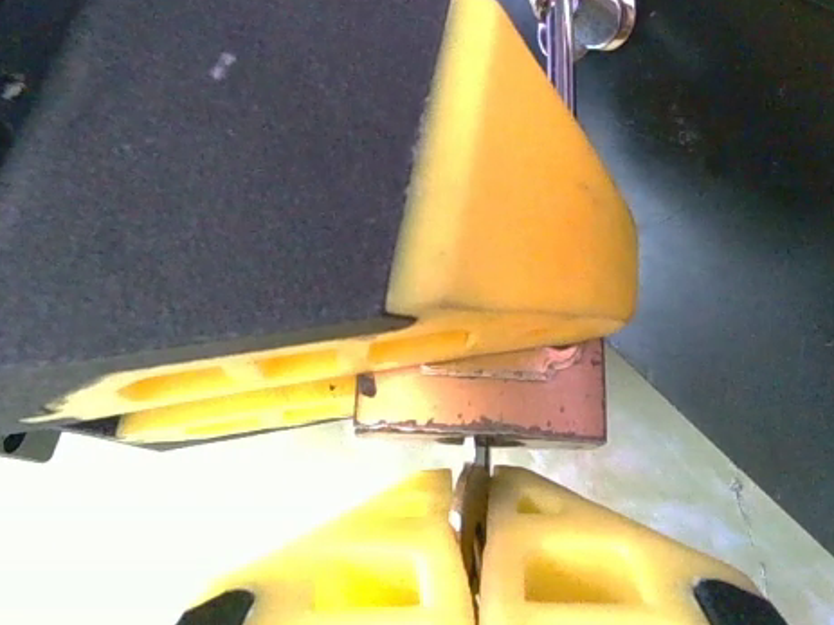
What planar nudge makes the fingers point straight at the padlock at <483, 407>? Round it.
0.00 m to the right, 0.02 m up

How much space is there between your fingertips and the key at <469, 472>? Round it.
0.01 m

